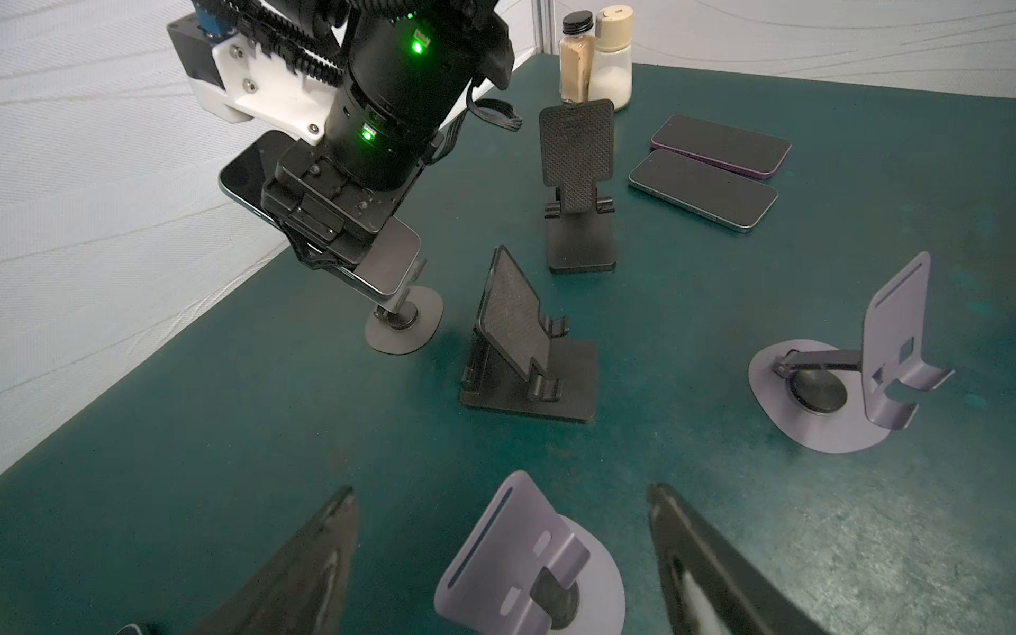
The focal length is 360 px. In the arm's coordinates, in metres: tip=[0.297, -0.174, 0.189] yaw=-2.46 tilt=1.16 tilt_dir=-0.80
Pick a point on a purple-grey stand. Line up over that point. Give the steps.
Purple-grey stand: at (527, 562)
Going straight down, the gripper lands at: (540, 560)
Gap right in the picture ≈ -0.006 m
Gap up in the picture ≈ -0.001 m
Picture right, in the arm's axes = (cos(yaw), sin(yaw)) = (cos(-2.46), sin(-2.46)) = (-0.777, -0.630)
Picture up, in the arm's axes = (-sin(yaw), cos(yaw)) = (0.630, -0.777)
Move = gap right × picture right + gap up × picture up = -0.006 × (-0.777, -0.630) + (-0.001) × (0.630, -0.777) = (0.004, 0.005) m
Goal = tip + move = (0.297, -0.174) + (0.004, 0.005) = (0.301, -0.169) m
Length of the move = √(0.004² + 0.005²) = 0.006 m
Lined up before the move (within 0.02 m)? 0.006 < 0.02, so yes
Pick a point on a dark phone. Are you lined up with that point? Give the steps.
Dark phone: at (250, 168)
Going straight down, the gripper lands at: (540, 560)
Gap right in the picture ≈ -0.194 m
Gap up in the picture ≈ 0.227 m
Picture right, in the arm's axes = (cos(yaw), sin(yaw)) = (cos(-2.46), sin(-2.46)) = (-0.777, -0.630)
Picture up, in the arm's axes = (-sin(yaw), cos(yaw)) = (0.630, -0.777)
Move = gap right × picture right + gap up × picture up = -0.194 × (-0.777, -0.630) + 0.227 × (0.630, -0.777) = (0.294, -0.054) m
Goal = tip + move = (0.297, -0.174) + (0.294, -0.054) = (0.591, -0.228) m
Length of the move = √(0.294² + (-0.054)²) = 0.299 m
Lined up (within 0.02 m)? 0.299 ≥ 0.02, so no
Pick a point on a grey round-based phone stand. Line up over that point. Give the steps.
Grey round-based phone stand: at (403, 329)
Going straight down, the gripper lands at: (540, 560)
Gap right in the picture ≈ -0.134 m
Gap up in the picture ≈ 0.196 m
Picture right, in the arm's axes = (cos(yaw), sin(yaw)) = (cos(-2.46), sin(-2.46)) = (-0.777, -0.630)
Picture up, in the arm's axes = (-sin(yaw), cos(yaw)) = (0.630, -0.777)
Move = gap right × picture right + gap up × picture up = -0.134 × (-0.777, -0.630) + 0.196 × (0.630, -0.777) = (0.228, -0.068) m
Goal = tip + move = (0.297, -0.174) + (0.228, -0.068) = (0.525, -0.242) m
Length of the move = √(0.228² + (-0.068)²) = 0.238 m
Lined up before the move (within 0.02 m)? 0.238 ≥ 0.02, so no
